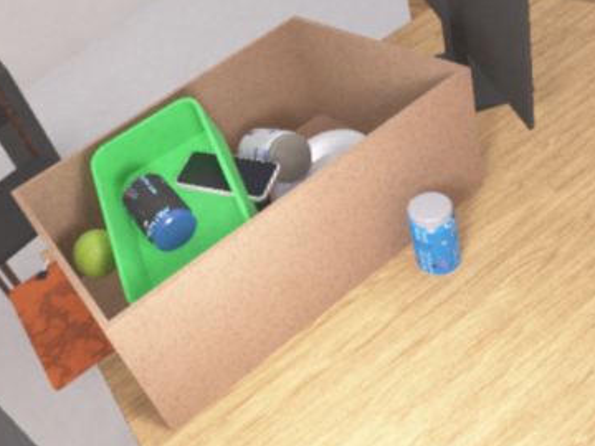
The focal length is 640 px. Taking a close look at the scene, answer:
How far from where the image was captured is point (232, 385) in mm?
892

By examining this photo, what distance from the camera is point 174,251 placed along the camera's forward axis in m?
0.95

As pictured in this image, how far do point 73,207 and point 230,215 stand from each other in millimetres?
301

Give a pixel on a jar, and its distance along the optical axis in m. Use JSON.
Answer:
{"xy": [433, 233], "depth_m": 0.886}

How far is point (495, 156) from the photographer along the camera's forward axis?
1.10 metres

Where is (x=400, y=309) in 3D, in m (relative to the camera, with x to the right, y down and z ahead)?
(0.139, 0.118, 0.923)

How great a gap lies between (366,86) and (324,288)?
15.38 inches

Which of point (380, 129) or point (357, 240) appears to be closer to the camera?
point (380, 129)

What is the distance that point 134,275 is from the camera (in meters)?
0.89

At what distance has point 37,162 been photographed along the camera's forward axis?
2.27m

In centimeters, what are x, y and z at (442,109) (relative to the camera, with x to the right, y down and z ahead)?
(19.8, -15.8, 91.0)

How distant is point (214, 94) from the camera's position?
3.709 ft

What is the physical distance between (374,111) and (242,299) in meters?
0.48

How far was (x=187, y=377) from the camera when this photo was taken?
830 millimetres

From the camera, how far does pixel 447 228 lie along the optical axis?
88.6 cm

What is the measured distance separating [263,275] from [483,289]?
0.30 m
